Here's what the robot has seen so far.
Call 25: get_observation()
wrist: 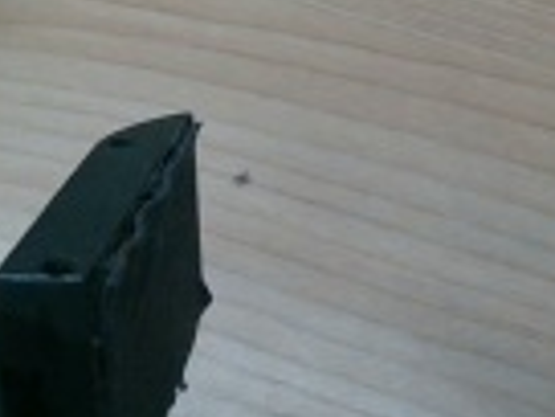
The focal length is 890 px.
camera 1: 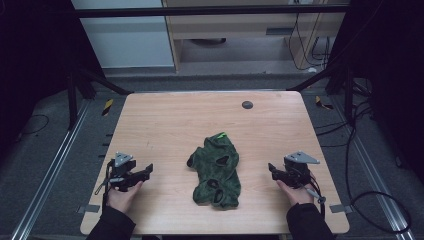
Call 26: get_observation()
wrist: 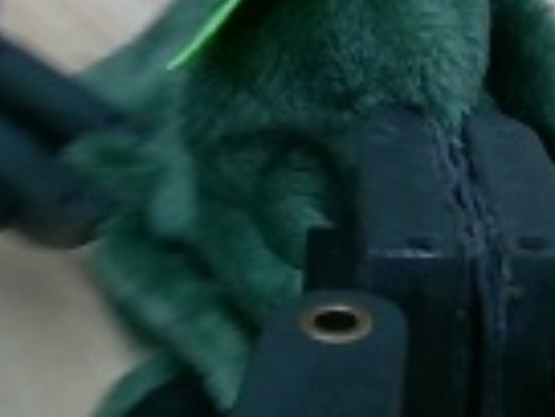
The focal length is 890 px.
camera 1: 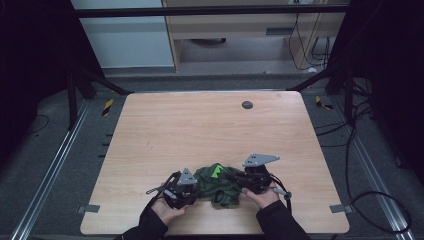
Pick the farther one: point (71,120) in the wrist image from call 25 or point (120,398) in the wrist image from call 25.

point (71,120) in the wrist image from call 25

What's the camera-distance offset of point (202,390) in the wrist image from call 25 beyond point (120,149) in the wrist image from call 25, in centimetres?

about 4.7 centimetres

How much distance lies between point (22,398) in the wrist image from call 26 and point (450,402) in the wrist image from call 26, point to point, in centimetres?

about 14.9 centimetres

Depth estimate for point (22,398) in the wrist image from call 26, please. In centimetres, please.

about 20.8 centimetres

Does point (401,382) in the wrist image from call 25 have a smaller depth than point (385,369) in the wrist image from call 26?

no

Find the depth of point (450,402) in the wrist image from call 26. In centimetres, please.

about 8.0 centimetres

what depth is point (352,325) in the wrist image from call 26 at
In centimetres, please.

about 7.0 centimetres

